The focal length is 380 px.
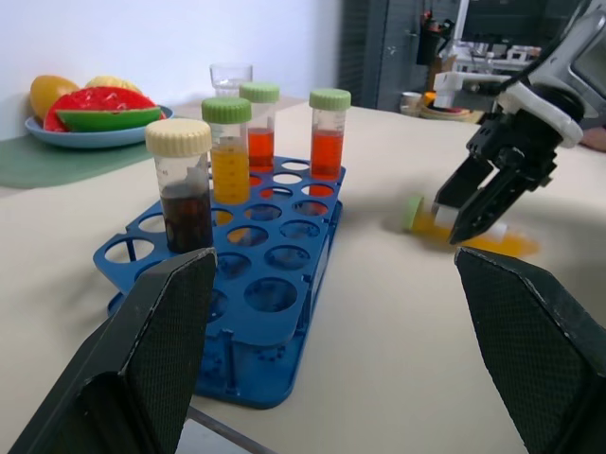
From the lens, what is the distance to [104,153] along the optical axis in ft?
1.633

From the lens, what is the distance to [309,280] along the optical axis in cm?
21.4

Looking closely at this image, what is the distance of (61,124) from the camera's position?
1.609ft

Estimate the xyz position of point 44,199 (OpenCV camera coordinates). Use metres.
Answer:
(-0.266, -0.030, 0.383)

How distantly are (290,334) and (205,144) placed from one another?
11.0 cm

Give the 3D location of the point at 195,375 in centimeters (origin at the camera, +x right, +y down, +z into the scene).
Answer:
(-2.4, 3.4, 8.6)

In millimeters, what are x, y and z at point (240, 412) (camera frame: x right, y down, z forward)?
(-31, 93, 187)

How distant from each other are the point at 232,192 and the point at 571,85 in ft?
0.821

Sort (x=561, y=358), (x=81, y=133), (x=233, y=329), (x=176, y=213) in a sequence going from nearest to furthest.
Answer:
(x=561, y=358), (x=233, y=329), (x=176, y=213), (x=81, y=133)

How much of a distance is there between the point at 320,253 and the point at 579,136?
0.646 feet

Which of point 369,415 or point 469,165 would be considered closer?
point 369,415

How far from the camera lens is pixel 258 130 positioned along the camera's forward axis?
337mm

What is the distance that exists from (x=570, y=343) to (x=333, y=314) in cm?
19.9

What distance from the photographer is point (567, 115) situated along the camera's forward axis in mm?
256

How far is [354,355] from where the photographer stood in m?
0.223

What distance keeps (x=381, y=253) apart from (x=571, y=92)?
0.582 ft

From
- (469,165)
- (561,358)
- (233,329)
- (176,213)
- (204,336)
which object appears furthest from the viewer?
(469,165)

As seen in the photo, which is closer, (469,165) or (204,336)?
(204,336)

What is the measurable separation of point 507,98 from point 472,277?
0.781 ft

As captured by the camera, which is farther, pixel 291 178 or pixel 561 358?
pixel 291 178

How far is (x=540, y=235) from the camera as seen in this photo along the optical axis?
13.63 inches

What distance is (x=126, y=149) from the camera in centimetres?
51.4

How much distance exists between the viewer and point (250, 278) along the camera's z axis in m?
0.210
